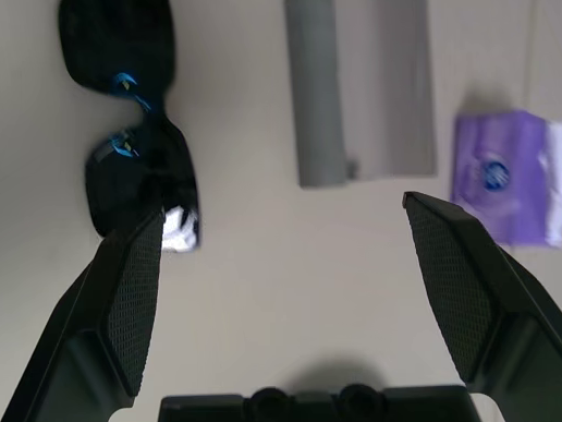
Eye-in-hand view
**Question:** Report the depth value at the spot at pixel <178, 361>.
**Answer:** 24.5 cm

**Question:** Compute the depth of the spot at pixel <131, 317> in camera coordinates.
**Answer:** 9.4 cm

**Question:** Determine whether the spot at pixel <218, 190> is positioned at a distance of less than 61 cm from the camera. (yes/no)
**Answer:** yes

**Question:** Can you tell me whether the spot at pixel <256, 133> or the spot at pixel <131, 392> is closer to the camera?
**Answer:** the spot at pixel <131, 392>

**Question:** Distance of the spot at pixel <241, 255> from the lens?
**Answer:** 27.0 cm

